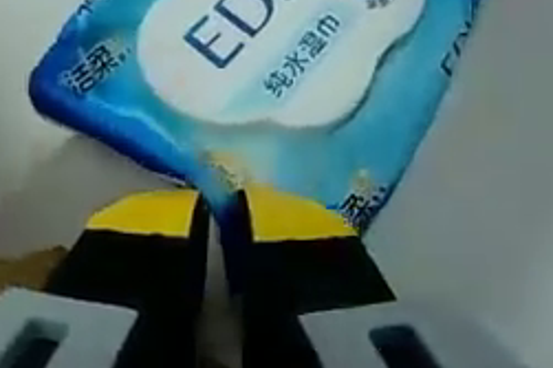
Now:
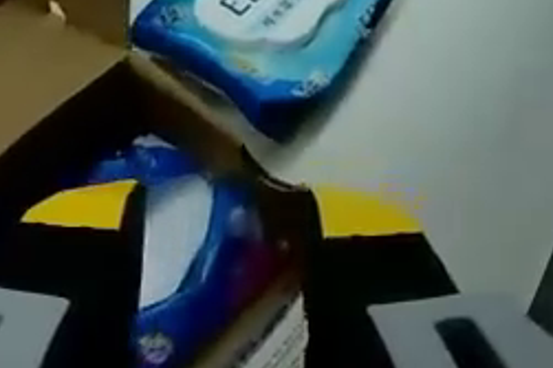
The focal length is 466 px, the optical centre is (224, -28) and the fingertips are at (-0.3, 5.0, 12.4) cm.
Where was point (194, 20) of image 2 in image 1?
[139, 74]
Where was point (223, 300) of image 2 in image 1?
out of view
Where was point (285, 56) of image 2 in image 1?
[306, 150]
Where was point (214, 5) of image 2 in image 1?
[176, 43]
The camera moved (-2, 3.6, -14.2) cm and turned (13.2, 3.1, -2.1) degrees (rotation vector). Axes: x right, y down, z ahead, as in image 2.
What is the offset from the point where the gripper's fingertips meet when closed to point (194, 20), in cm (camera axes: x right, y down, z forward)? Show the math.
Match in image 1: (139, 74)
Lens distortion: small
Corrected for the turn = (139, 74) rotated by (-13.2, -3.1, 2.1) degrees = (98, 193)
Shift in y = 193 - 20 = 173 px
Pixels from centre = 193 - (-28) = 221 px
Depth = (focal length * move down - pixels from centre * move ahead) / shift = (466 * 3.6 - 221 * (-14.2)) / 173 = (1677.6 - (-3138.2)) / 173 = 4815.8 / 173 = 27.8 cm
Right of the camera = (x - centre x) * depth / focal length = (194 - 224) * 27.8 / 466 = -1.8 cm
Down from the camera = (y - centre y) * depth / focal length = (20 - (-28)) * 27.8 / 466 = 2.9 cm
From the fingertips = (right, down, depth) - fingertips = (-1.8, 2.9, 27.8) - (-0.3, 5.0, 12.4) = (-1.5, -2.1, 15.4) cm
Would the fingertips close on that exact spot? no
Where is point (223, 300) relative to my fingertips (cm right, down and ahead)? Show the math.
Match in image 1: out of view, so can't triangulate
Depth by eye ~ 16.2 cm
Right of the camera ~ 0.0 cm
Down from the camera ~ 13.9 cm
From the fingertips = (right, down, depth) - fingertips = (0.0, 13.9, 16.2) - (-0.3, 5.0, 12.4) = (0.3, 8.9, 3.8) cm
Would the fingertips close on that exact spot? no
